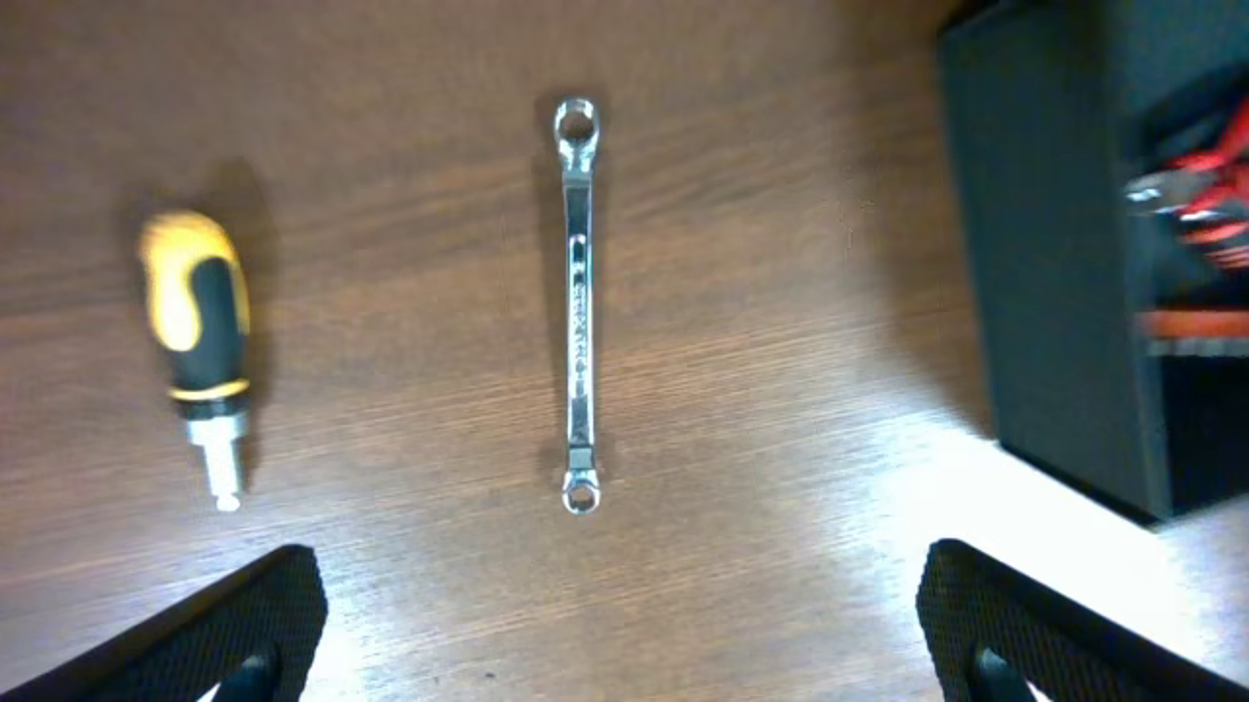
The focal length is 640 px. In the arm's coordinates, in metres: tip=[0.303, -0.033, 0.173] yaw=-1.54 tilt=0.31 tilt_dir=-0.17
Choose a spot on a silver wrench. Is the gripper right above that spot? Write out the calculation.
Silver wrench: pixel (574, 116)
Where the gripper would land: (598, 367)
Error right in the picture ≈ -0.010 m
Error up in the picture ≈ 0.100 m
Picture right, in the arm's axes = (cos(yaw), sin(yaw)) = (cos(-1.54), sin(-1.54)) = (0.031, -1.000)
Picture up, in the arm's axes = (-sin(yaw), cos(yaw)) = (1.000, 0.031)
Move = error right × picture right + error up × picture up = -0.010 × (0.031, -1.000) + 0.100 × (1.000, 0.031) = (0.100, 0.013) m
New position = tip + move = (0.303, -0.033) + (0.100, 0.013) = (0.403, -0.020) m
Distance to move = √(0.100² + 0.013²) = 0.101 m
Lined up (within 0.02 m)? 0.101 ≥ 0.02, so no
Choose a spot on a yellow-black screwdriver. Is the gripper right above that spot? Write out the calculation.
Yellow-black screwdriver: pixel (198, 289)
Where the gripper would land: (598, 367)
Error right in the picture ≈ -0.142 m
Error up in the picture ≈ 0.033 m
Picture right, in the arm's axes = (cos(yaw), sin(yaw)) = (cos(-1.54), sin(-1.54)) = (0.031, -1.000)
Picture up, in the arm's axes = (-sin(yaw), cos(yaw)) = (1.000, 0.031)
Move = error right × picture right + error up × picture up = -0.142 × (0.031, -1.000) + 0.033 × (1.000, 0.031) = (0.029, 0.143) m
New position = tip + move = (0.303, -0.033) + (0.029, 0.143) = (0.332, 0.110) m
Distance to move = √(0.029² + 0.143²) = 0.146 m
Lined up (within 0.02 m)? 0.146 ≥ 0.02, so no
